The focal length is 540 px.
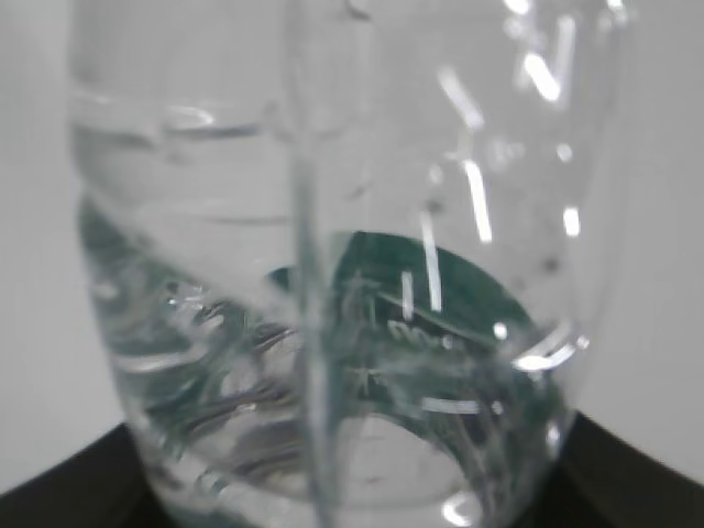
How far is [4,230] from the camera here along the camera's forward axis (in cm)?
27.6

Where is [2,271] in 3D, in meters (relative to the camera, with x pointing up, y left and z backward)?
(-0.014, 0.179, -0.277)

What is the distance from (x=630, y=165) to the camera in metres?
0.25

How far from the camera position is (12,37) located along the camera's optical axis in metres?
0.27

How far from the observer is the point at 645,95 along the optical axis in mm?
246

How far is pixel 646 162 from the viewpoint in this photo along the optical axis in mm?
245

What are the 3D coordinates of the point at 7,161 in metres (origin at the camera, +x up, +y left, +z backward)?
(0.042, 0.176, -0.275)

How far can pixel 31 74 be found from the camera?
0.901 ft

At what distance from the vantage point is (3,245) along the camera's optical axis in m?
0.28

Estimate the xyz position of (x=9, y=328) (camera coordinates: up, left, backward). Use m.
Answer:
(-0.043, 0.177, -0.279)

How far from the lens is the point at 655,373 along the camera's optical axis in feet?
0.75

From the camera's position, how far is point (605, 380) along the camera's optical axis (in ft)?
0.82
